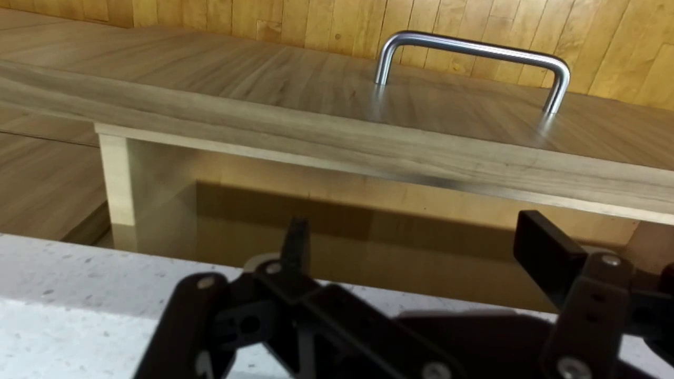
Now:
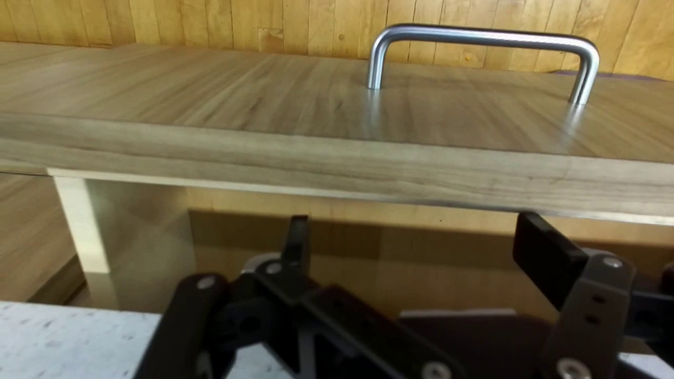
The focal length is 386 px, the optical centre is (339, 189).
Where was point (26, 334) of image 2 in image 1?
[70, 266]
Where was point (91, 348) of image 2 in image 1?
[130, 281]
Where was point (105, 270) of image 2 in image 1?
[131, 223]
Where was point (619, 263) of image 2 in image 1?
on the gripper
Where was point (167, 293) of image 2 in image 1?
[173, 255]
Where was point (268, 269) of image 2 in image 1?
on the gripper
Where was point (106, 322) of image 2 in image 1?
[139, 262]
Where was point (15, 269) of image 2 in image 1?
[36, 220]
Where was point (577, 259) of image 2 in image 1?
on the gripper
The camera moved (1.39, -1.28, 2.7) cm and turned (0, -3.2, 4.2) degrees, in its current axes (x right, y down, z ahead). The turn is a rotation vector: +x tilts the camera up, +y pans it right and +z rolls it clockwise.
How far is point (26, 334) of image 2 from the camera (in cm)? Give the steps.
Same point in image 1: (70, 266)
Lens distortion: small
Without the rotation = (70, 266) rotated by (0, 3.2, -4.2) degrees = (107, 281)
Parallax in x = 107 - 26 = 81 px
Pixels from centre = 107 - 339 = -232 px
Depth = (focal length × move right - pixels from centre × move ahead) / parallax = (386 × 1.39 - (-232) × 2.7) / 81 = (536.54 - (-626.4)) / 81 = 1162.94 / 81 = 14.4 cm
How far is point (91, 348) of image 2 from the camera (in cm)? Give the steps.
Same point in image 1: (130, 281)
Lens distortion: small
Without the rotation = (130, 281) rotated by (0, 3.2, -4.2) degrees = (164, 292)
Parallax in x = 164 - 91 = 73 px
Pixels from centre = 164 - 339 = -175 px
Depth = (focal length × move right - pixels from centre × move ahead) / parallax = (386 × 1.39 - (-175) × 2.7) / 73 = (536.54 - (-472.5)) / 73 = 1009.04 / 73 = 13.8 cm
